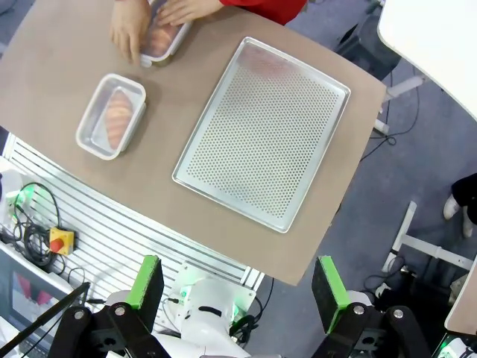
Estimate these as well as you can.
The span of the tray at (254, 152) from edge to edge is 309 mm.
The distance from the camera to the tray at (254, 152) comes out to 637 mm.
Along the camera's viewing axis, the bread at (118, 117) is 592 mm out.
